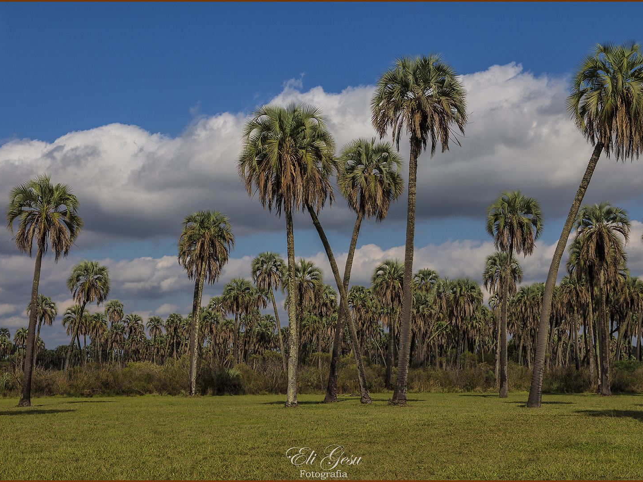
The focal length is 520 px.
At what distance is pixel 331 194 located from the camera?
27.9 m

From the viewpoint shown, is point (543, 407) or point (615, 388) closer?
point (543, 407)

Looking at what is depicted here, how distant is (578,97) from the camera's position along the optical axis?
24.9 meters

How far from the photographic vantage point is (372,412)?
71.5 feet

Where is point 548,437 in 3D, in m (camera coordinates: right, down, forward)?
(6.15, 5.32, 14.00)

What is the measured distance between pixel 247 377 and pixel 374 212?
2151cm

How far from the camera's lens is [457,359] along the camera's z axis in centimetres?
7264

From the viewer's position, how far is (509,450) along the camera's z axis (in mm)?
12115

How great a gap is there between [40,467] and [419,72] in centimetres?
2261

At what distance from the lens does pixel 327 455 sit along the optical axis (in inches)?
462

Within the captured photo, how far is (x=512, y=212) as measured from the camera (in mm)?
38271

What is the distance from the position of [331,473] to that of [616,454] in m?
6.49

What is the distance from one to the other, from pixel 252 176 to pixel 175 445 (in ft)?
51.9

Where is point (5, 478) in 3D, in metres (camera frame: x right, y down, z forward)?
(-6.14, 4.62, 10.12)

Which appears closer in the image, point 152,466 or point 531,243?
point 152,466

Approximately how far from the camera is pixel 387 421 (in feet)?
59.1

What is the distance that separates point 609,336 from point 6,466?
250ft

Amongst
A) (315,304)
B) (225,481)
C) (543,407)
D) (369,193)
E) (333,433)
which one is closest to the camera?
(225,481)

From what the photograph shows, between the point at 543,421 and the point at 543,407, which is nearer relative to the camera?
the point at 543,421

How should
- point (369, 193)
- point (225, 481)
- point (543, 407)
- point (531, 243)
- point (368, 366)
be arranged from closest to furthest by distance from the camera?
point (225, 481), point (543, 407), point (369, 193), point (531, 243), point (368, 366)

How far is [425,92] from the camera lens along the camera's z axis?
1017 inches

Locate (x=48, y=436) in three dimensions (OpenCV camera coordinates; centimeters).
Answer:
(-816, 584, 1555)

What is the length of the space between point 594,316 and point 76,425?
4972cm
